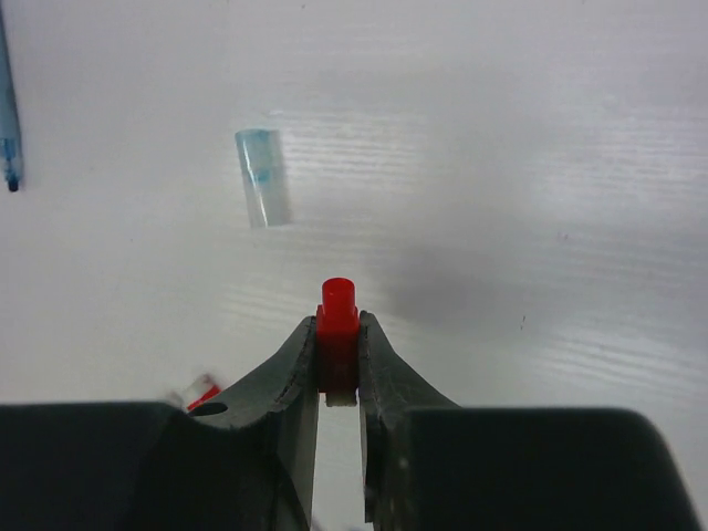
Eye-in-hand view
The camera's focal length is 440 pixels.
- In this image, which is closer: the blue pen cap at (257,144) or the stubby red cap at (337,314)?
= stubby red cap
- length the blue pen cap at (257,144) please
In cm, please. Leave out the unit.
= 4.1
